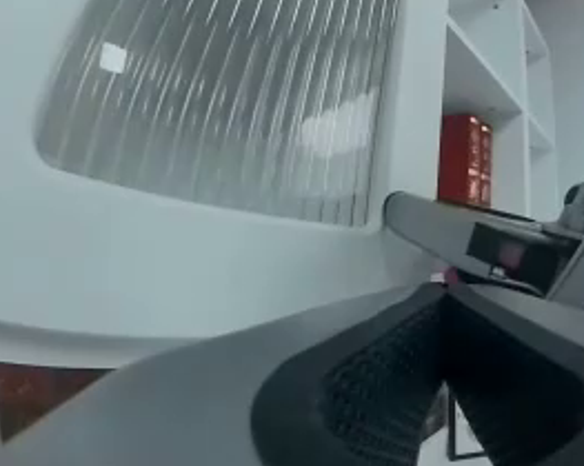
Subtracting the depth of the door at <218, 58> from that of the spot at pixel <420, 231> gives 1.0 inches.
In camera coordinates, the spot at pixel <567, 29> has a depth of 31.8 inches.
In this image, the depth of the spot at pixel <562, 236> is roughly 5.3 inches.
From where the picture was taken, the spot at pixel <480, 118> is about 21.5 inches away.
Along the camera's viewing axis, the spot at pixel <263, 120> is 7.3 inches out.
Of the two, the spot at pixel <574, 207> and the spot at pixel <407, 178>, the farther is the spot at pixel <407, 178>.
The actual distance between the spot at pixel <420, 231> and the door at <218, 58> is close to 5.9 inches.
